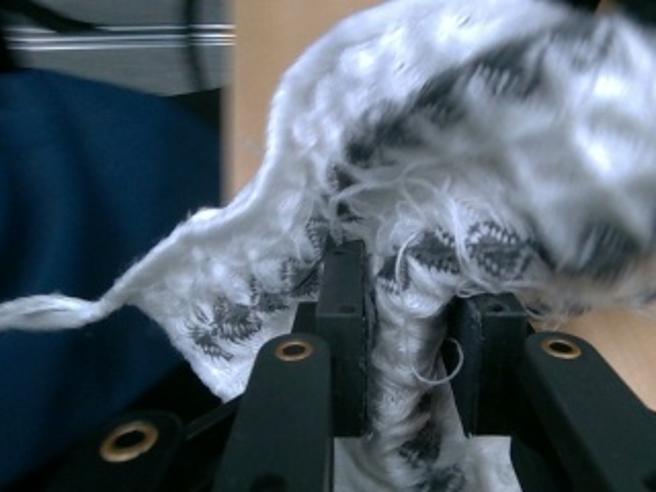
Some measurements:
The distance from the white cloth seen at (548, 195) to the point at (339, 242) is 4.1 cm.
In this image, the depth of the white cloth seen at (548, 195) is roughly 7.7 cm.
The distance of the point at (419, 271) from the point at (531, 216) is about 2.3 cm.
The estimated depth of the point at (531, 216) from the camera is 7.8 cm.
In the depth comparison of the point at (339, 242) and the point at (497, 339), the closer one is the point at (497, 339).
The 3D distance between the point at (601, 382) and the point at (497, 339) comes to 1.7 cm.
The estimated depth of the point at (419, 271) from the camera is 8.2 cm.
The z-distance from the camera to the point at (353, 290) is 8.0 cm.
